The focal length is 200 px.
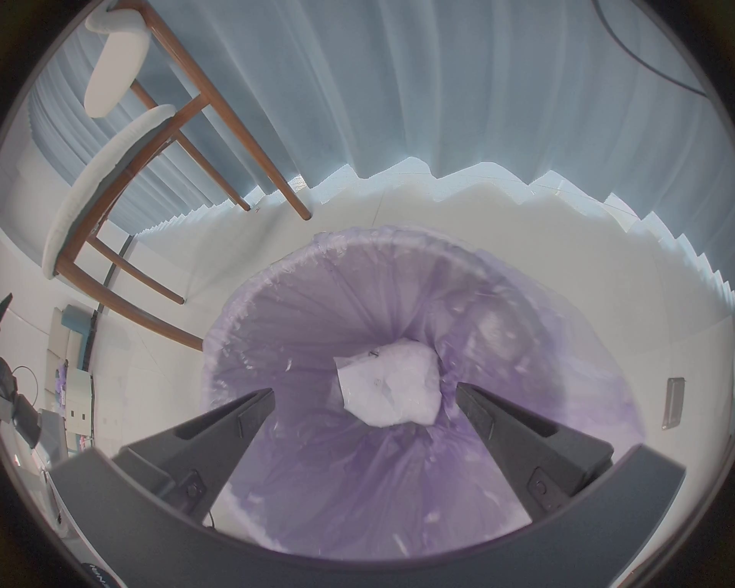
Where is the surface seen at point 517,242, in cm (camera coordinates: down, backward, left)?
(-10.9, -34.5, -31.4)

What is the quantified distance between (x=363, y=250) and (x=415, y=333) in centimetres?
11.4

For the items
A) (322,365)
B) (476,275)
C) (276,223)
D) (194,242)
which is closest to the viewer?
(476,275)

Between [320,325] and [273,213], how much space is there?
0.58m

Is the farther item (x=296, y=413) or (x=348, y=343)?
(x=348, y=343)

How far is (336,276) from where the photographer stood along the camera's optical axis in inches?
6.24

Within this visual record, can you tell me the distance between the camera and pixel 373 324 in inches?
8.01

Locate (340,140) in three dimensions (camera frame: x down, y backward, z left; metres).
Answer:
(-0.437, -0.473, 0.076)

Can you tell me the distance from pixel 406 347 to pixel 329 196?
51.0cm

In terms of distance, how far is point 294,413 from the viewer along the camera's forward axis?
0.545 feet

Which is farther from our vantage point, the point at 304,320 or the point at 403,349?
the point at 403,349

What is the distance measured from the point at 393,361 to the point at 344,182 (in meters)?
0.56

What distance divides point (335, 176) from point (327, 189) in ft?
0.23

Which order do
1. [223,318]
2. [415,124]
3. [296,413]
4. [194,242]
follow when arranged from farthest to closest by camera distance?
[194,242], [415,124], [296,413], [223,318]

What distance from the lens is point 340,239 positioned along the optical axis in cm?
14.3

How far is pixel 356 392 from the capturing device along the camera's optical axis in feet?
0.69

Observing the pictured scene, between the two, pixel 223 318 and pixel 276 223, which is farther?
pixel 276 223

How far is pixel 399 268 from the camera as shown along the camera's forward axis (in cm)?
14.3

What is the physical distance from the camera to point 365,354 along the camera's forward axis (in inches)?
9.03

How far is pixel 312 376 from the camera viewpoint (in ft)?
0.65

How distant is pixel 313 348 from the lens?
20.0 centimetres

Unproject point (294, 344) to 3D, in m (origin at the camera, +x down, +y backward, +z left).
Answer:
(0.048, -0.183, 0.070)

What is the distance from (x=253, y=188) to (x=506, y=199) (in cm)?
86.9
